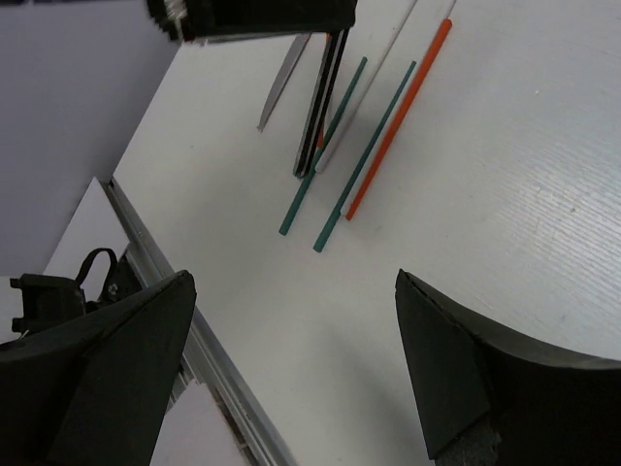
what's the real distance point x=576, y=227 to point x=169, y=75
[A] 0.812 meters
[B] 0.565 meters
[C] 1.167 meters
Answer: [B]
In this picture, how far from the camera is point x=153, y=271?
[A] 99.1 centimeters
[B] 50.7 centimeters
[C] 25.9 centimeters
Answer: [B]
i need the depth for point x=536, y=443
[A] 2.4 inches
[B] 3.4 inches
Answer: [A]
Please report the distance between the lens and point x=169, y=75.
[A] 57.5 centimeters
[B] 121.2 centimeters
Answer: [A]
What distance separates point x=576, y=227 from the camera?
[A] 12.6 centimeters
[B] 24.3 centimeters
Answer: [B]
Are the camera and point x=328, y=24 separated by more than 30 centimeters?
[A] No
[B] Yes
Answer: [A]
